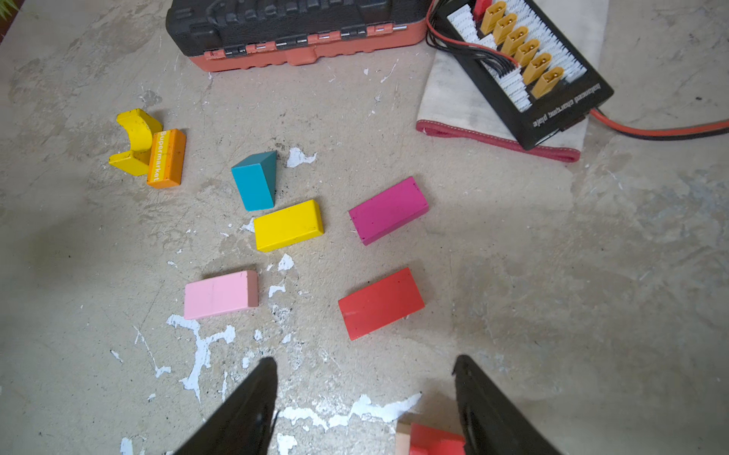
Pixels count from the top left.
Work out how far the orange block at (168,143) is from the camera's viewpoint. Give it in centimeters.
27.3 centimeters.
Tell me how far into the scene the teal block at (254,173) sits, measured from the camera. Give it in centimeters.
23.1 centimeters.
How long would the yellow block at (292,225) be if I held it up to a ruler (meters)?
0.060 meters.
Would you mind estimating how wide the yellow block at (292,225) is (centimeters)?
3.0 centimeters.
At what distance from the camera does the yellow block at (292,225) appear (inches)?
8.8 inches.
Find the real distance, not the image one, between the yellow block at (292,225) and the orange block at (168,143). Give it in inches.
6.9 inches.
